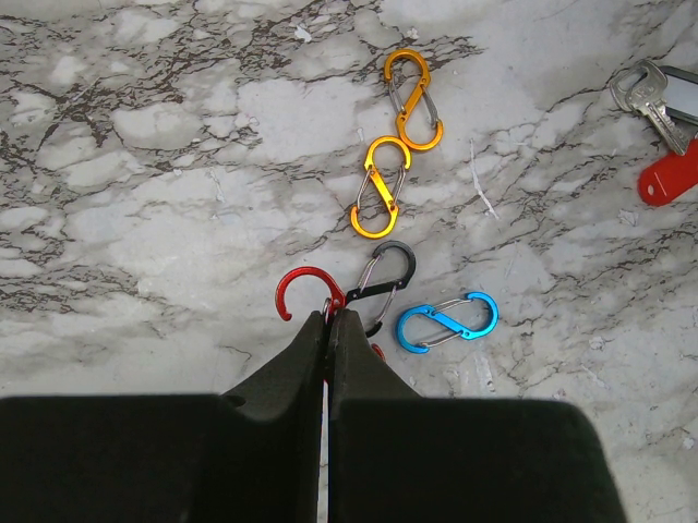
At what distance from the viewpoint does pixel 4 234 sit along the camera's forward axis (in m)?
0.194

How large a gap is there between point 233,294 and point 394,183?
0.095 metres

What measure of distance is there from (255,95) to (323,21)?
51mm

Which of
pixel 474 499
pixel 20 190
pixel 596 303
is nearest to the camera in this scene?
pixel 474 499

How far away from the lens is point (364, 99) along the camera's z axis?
0.212 metres

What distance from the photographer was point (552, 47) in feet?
0.730

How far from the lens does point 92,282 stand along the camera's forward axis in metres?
0.197

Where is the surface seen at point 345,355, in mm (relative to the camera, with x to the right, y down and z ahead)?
(-2, 20, 99)

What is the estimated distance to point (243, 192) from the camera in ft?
0.672

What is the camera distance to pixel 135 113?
201 millimetres

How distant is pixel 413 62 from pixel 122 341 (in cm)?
19.5

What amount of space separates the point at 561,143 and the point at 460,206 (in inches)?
2.54

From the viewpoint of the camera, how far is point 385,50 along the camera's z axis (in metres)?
0.214

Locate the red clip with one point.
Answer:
[301,271]

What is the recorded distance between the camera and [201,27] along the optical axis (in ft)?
0.673

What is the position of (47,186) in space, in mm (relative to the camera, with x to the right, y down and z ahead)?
(-142, -37, 196)

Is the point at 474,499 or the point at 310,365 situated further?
the point at 310,365
